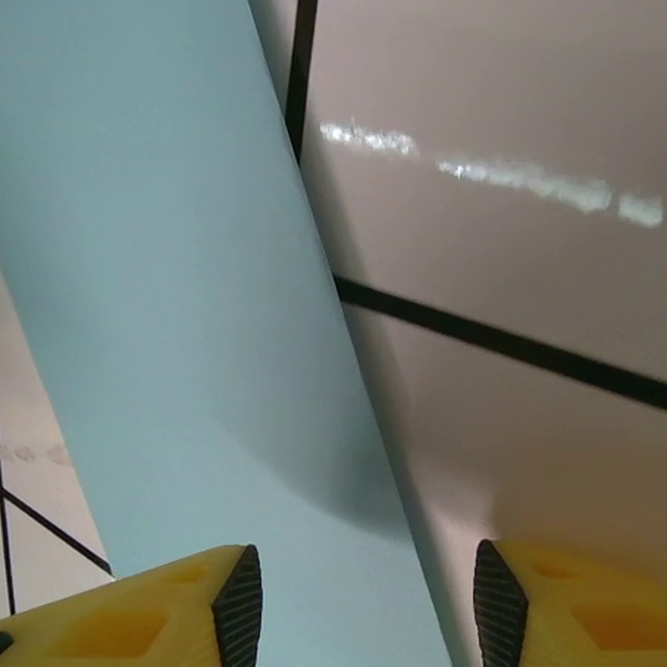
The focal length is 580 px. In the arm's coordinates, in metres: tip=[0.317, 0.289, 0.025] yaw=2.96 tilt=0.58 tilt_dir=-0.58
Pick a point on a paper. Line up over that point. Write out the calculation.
Paper: pixel (166, 294)
Going straight down, the gripper lands at: (407, 531)
Gap right in the picture ≈ -0.054 m
Gap up in the picture ≈ 0.041 m
Picture right, in the arm's axes = (cos(yaw), sin(yaw)) = (cos(2.96), sin(2.96)) = (-0.984, 0.181)
Picture up, in the arm's axes = (-sin(yaw), cos(yaw)) = (-0.181, -0.984)
Move = gap right * picture right + gap up * picture up = -0.054 * (-0.984, 0.181) + 0.041 * (-0.181, -0.984) = (0.046, -0.050) m
Goal = tip + move = (0.317, 0.289) + (0.046, -0.050) = (0.363, 0.239) m
Distance to move = sqrt(0.046^2 + (-0.050)^2) = 0.068 m
Lined up to begin with (within 0.02 m)? 0.068 >= 0.02, so no
